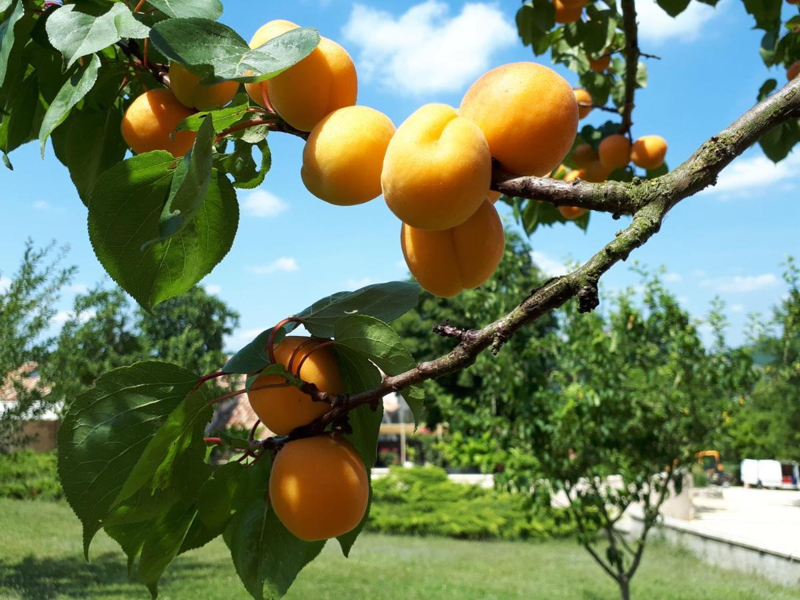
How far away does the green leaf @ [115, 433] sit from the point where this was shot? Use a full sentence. The green leaf @ [115, 433] sits 484 mm from the camera.
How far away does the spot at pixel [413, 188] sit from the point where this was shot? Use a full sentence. The spot at pixel [413, 188] sits 410 mm from the camera.
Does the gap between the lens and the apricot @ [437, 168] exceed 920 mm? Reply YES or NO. NO
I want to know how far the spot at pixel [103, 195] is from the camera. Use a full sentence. From where the picture was taken, the spot at pixel [103, 195] is about 497 mm away.
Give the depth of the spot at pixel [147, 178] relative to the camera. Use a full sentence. The spot at pixel [147, 178] lies at roughly 498 mm from the camera.
